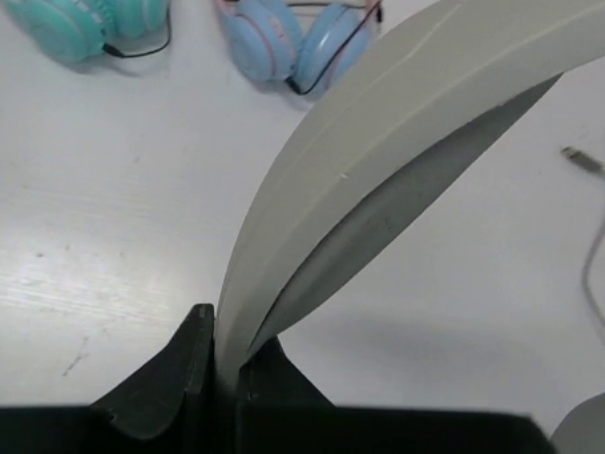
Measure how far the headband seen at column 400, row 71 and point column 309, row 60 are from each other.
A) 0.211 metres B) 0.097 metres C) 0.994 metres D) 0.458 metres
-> D)
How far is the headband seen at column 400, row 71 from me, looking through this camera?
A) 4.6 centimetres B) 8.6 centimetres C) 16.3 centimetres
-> B)
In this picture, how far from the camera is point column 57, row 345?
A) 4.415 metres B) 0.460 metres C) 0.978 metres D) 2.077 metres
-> B)
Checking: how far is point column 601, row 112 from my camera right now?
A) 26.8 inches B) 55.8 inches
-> A)
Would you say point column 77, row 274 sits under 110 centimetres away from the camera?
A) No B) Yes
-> B)
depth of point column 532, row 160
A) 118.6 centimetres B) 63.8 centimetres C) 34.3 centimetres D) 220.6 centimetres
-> B)
